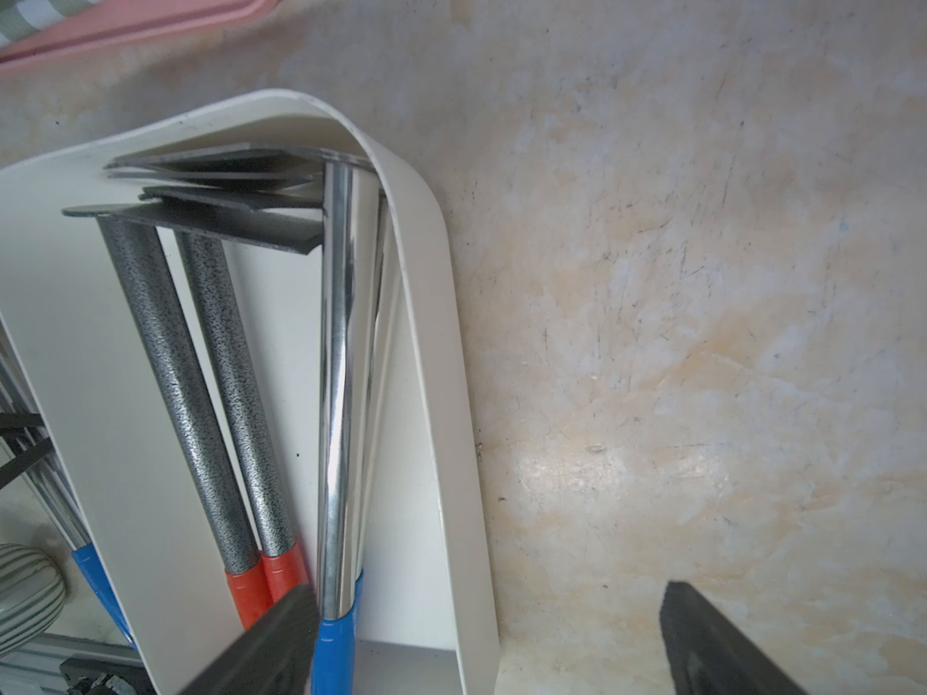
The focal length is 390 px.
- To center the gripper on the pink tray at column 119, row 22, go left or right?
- Left
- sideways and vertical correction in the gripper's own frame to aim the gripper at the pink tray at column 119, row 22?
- Left 23.0 cm and up 15.7 cm
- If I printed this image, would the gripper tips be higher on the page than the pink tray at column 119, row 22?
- No
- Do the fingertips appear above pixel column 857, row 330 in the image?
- No
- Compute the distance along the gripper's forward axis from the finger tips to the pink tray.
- 23.5 cm
